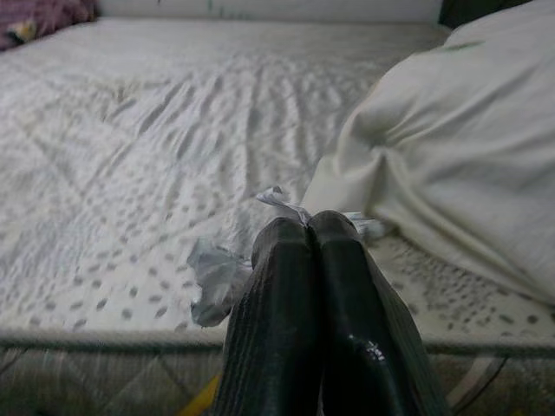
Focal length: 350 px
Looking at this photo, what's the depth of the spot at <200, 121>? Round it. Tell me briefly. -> Around 0.51 m.
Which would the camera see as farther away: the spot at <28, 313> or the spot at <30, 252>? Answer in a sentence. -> The spot at <30, 252> is further away.
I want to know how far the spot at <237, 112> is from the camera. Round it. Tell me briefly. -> 0.54 m or so.
